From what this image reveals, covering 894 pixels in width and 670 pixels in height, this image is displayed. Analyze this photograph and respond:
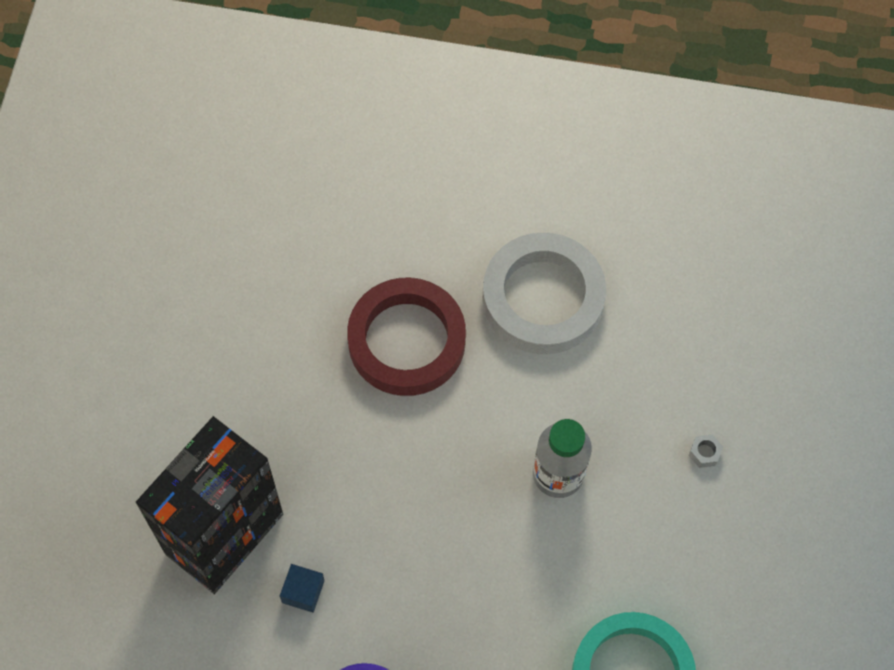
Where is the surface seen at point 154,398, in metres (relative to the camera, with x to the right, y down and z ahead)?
(-0.267, 0.058, 1.460)

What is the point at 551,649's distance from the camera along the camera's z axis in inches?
54.10

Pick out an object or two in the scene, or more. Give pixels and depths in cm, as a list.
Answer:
- block [302,588]: 136.6 cm

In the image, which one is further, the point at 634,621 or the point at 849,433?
the point at 849,433

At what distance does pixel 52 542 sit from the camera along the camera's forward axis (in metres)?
1.406

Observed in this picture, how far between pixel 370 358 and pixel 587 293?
21.0 centimetres

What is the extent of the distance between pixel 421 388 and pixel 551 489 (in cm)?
15.1

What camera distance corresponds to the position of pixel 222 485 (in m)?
1.263

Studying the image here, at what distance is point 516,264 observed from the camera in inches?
59.16

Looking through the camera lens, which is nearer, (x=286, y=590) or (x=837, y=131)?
(x=286, y=590)

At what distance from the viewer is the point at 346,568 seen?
1400 mm

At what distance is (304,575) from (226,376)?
21.1 cm

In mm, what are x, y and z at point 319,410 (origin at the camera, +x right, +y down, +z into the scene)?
(-116, 69, 1457)

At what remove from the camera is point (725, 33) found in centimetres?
244.1

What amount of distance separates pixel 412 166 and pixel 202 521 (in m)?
0.463

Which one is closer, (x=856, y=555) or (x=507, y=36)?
(x=856, y=555)

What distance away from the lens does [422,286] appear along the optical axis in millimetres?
1481

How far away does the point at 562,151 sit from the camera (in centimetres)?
156.6
